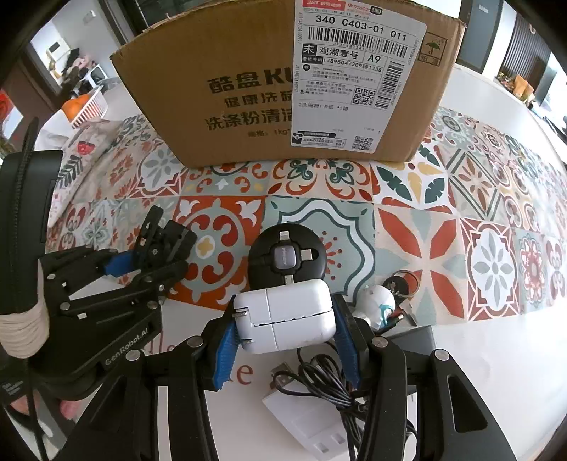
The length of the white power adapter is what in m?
0.042
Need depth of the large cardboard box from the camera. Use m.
0.114
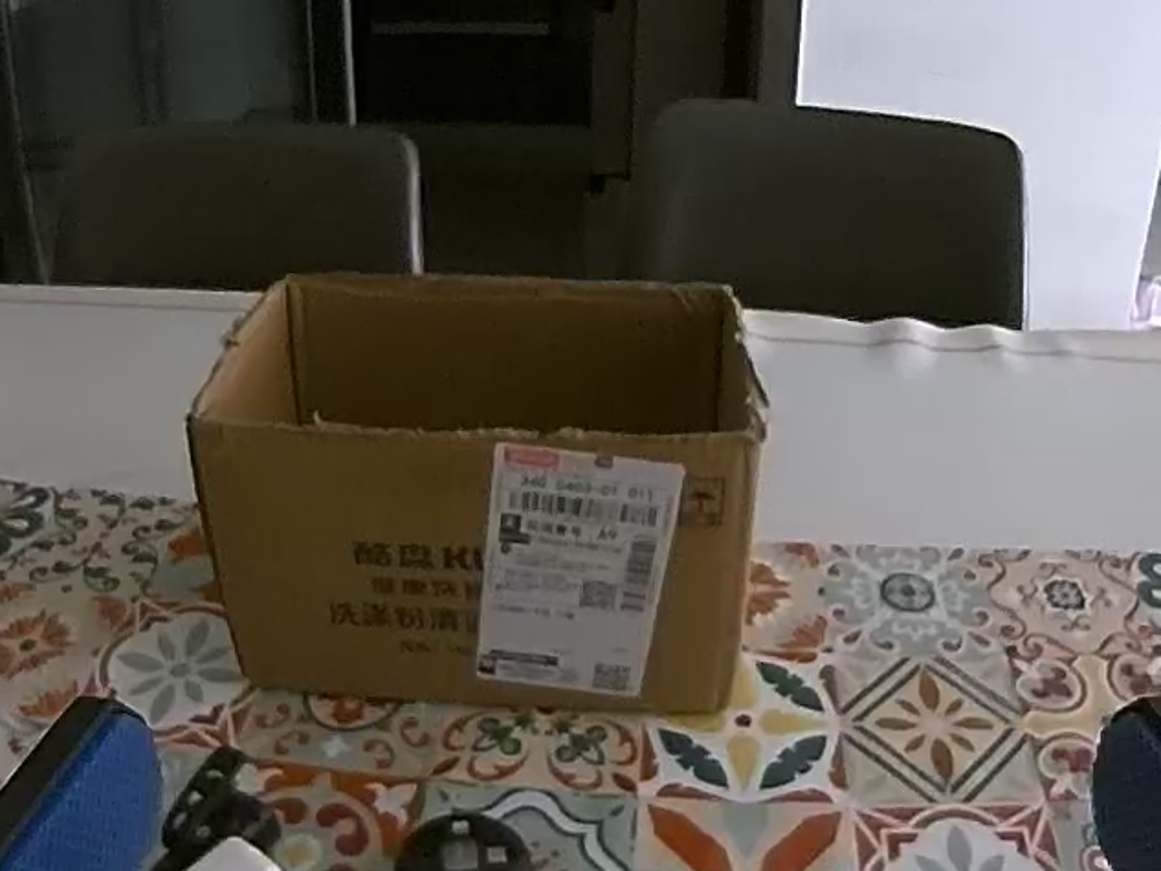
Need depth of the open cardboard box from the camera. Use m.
0.442
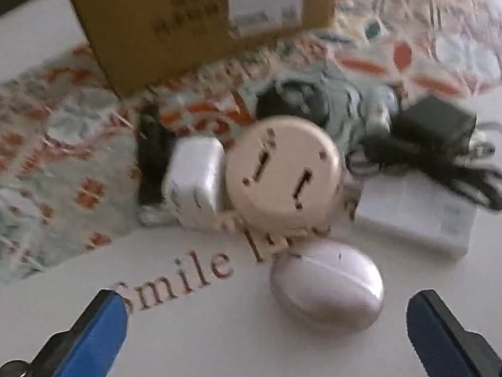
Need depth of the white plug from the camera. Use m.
0.207
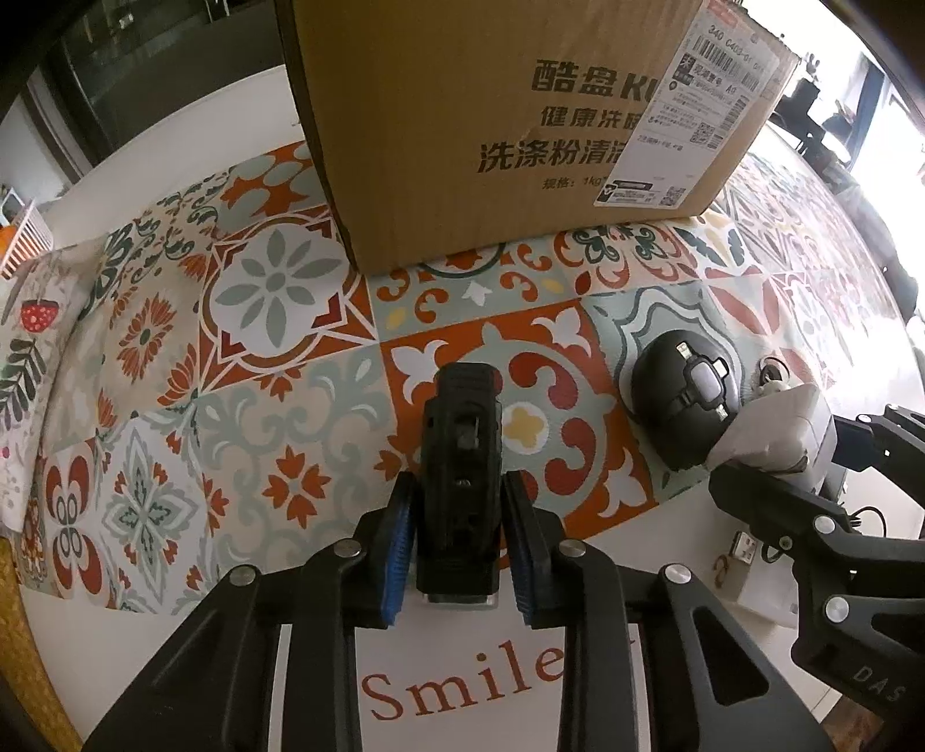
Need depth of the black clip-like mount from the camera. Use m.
0.087
